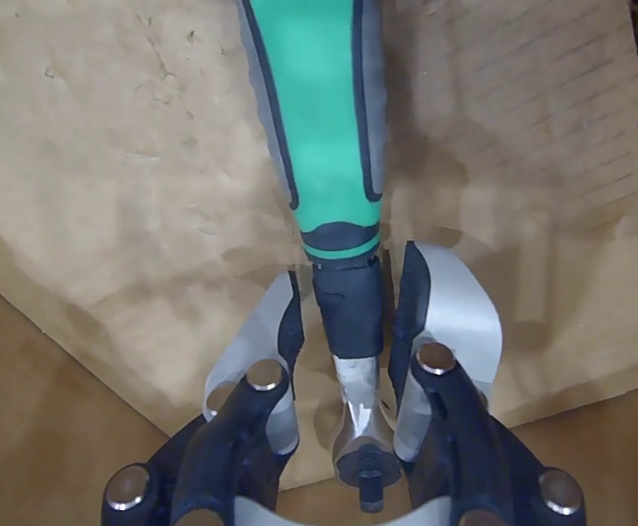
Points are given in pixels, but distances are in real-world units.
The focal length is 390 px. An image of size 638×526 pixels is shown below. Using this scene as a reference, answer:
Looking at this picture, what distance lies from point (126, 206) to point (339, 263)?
74 mm

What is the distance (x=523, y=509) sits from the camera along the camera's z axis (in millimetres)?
62

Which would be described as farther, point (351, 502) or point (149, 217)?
point (351, 502)

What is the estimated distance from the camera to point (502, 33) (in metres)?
0.090

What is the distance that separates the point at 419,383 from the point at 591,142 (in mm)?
85

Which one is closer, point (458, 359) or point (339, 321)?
point (458, 359)

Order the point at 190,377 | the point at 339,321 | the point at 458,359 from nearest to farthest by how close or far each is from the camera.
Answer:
the point at 458,359 → the point at 339,321 → the point at 190,377

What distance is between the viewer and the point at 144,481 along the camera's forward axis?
7.2cm

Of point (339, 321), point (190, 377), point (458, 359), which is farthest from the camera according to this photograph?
point (190, 377)

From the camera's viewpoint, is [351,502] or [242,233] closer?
[242,233]

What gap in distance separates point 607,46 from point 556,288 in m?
0.078

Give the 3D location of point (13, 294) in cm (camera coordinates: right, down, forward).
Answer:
(-11.7, 1.3, 15.5)

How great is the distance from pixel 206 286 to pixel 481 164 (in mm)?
102

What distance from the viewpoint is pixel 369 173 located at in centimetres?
8.6

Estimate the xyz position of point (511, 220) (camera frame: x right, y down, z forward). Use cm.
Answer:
(6.0, -1.2, 11.7)

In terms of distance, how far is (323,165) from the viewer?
84mm

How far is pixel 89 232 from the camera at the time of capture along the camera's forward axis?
0.136 m

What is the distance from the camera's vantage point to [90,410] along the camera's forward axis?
0.169 m

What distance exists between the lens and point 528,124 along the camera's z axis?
101 mm

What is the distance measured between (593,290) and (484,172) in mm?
64

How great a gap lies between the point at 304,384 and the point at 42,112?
134 millimetres

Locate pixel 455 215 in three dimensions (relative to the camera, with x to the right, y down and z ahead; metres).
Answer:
(0.041, -0.013, 0.119)

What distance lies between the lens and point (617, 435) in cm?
14.4
